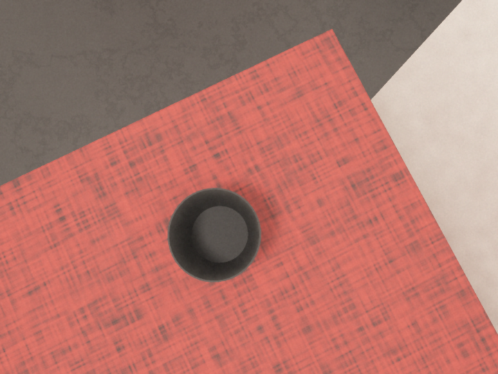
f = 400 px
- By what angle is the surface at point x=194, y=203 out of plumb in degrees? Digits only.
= 8
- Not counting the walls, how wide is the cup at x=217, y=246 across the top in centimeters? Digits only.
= 9
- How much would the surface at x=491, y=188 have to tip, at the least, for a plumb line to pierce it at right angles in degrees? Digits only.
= 90
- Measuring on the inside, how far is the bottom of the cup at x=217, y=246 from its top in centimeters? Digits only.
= 7
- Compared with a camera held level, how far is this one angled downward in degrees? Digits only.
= 83
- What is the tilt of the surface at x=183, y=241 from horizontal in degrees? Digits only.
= 77
